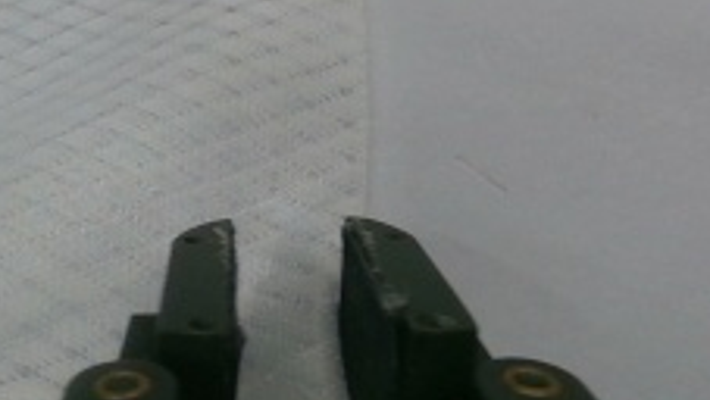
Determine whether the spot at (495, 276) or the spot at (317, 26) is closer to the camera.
spot at (495, 276)
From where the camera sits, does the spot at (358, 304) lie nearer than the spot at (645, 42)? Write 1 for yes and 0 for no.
1
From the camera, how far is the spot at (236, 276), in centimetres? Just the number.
8.9
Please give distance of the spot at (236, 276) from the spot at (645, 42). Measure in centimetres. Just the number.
9.8
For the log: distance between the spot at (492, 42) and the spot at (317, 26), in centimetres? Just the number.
3.4
